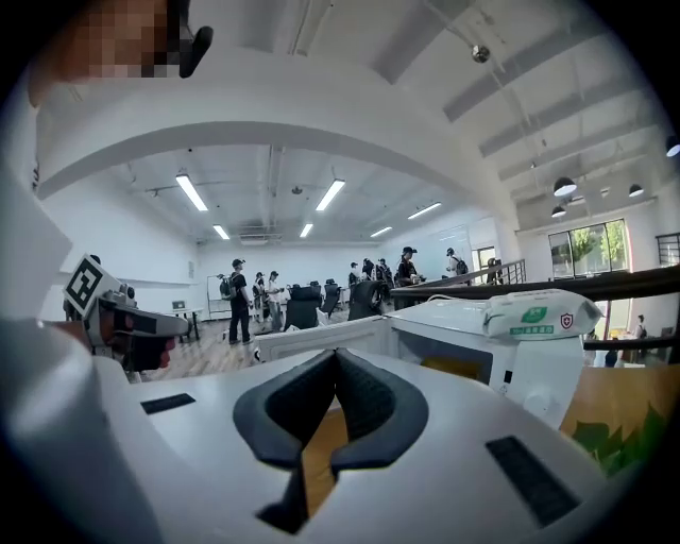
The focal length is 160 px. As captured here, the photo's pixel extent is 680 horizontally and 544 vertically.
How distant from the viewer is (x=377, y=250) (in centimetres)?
602.4

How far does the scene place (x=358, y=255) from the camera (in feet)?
19.650

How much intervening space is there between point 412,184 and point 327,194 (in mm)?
2677

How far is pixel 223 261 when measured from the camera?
192.18 inches

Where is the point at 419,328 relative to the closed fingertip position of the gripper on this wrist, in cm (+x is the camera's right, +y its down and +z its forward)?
(19.7, 8.8, 23.5)

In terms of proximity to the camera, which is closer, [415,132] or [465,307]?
[465,307]

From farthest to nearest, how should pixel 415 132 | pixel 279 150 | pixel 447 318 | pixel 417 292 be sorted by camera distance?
pixel 279 150 → pixel 415 132 → pixel 417 292 → pixel 447 318

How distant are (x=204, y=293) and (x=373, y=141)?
620.6cm

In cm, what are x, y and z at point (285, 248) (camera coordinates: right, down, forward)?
(-183.3, -71.9, 543.9)

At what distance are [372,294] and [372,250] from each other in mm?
5415

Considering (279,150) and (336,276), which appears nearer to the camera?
(279,150)

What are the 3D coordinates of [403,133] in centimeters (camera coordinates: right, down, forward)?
(66.8, -138.4, 129.0)

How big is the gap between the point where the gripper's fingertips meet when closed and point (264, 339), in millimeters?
318

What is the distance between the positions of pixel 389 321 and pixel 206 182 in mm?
4060

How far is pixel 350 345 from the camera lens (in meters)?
0.413

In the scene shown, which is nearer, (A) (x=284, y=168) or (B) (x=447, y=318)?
(B) (x=447, y=318)

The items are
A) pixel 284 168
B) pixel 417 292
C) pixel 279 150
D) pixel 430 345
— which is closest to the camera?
pixel 430 345

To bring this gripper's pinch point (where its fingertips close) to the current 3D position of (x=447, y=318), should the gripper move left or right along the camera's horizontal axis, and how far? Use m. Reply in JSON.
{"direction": "right", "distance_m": 0.259}

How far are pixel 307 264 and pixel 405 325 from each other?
5.272 meters

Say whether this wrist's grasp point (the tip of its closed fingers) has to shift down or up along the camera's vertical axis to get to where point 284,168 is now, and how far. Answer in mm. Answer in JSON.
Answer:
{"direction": "up", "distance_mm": 2153}

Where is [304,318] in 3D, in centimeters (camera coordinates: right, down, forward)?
(-38.8, 57.6, 180.4)

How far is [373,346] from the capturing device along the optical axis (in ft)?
1.417

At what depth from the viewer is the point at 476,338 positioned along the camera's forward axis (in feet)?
0.696

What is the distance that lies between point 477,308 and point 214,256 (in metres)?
6.478

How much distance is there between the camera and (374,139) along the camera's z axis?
1096 millimetres

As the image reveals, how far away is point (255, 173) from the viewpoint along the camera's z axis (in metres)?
2.774

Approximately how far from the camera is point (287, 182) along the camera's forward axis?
343.6cm
